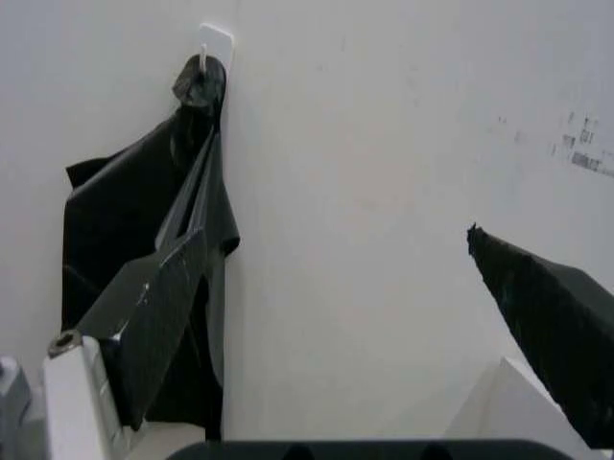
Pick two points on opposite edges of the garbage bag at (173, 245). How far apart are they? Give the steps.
True size ≈ 22.2 cm
Edge pixels: (63, 242), (234, 248)
Size in the image = √((234 − 63)² + (248 − 242)²) = 171 px
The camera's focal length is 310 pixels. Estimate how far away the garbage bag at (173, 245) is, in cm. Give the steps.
Distance from the camera = focal length × true size ÷ size in the image = 310 × 22.2 ÷ 171 = 40.2 cm
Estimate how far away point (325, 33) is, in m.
0.412
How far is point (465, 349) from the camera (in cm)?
46.8
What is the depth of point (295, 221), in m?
0.445
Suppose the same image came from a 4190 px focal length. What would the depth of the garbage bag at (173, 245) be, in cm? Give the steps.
Distance from the camera = focal length × true size ÷ size in the image = 4190 × 22.2 ÷ 171 = 544.0 cm
